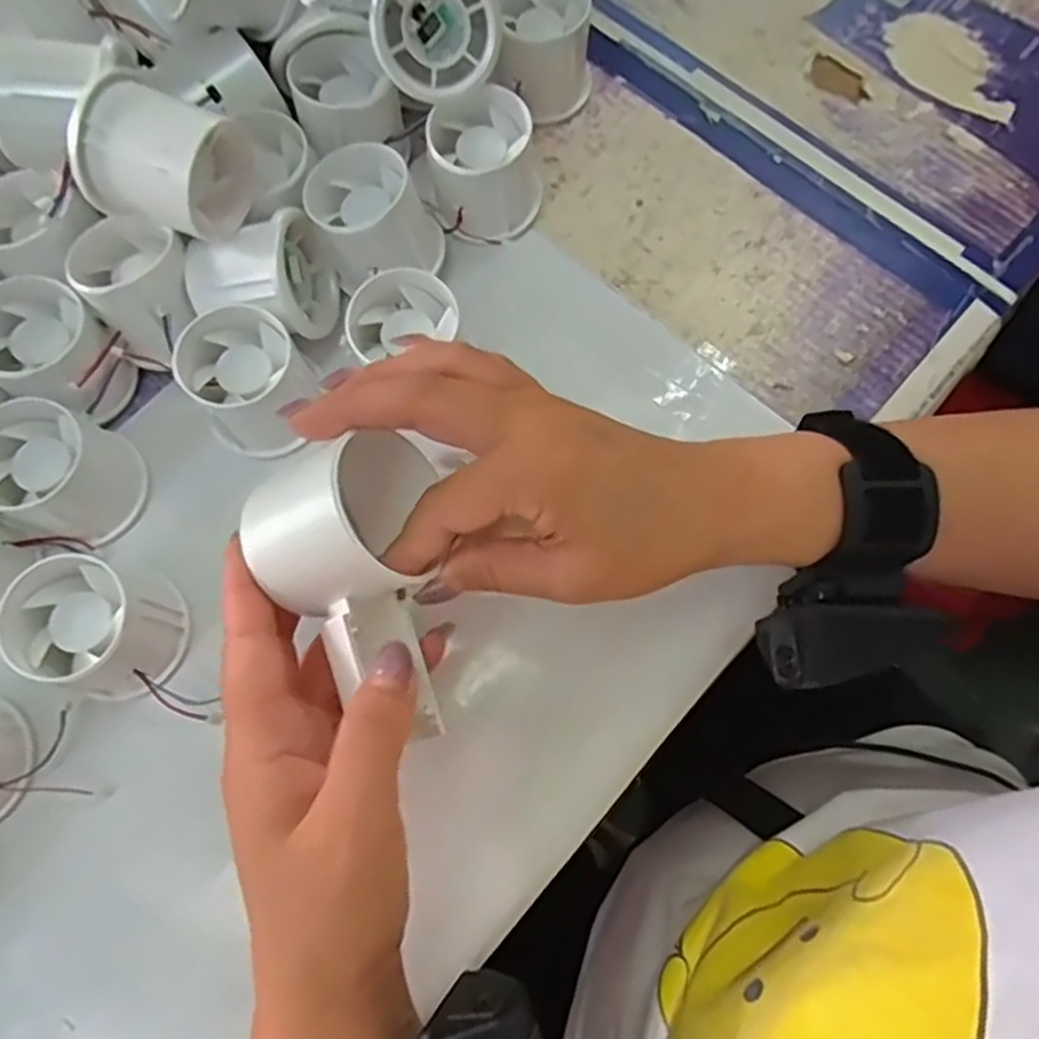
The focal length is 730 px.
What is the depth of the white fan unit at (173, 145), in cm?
31.6
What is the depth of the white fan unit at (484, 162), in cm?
37.1
